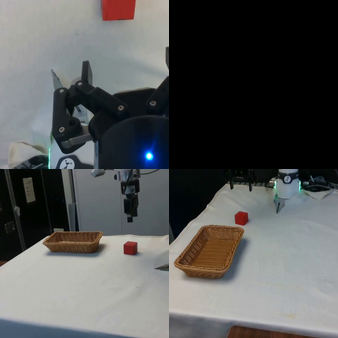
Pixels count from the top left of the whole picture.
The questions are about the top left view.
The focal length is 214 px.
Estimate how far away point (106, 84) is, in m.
0.50
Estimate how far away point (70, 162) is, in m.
0.52
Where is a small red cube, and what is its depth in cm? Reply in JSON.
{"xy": [118, 9], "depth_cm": 32.5}
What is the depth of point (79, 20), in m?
0.39
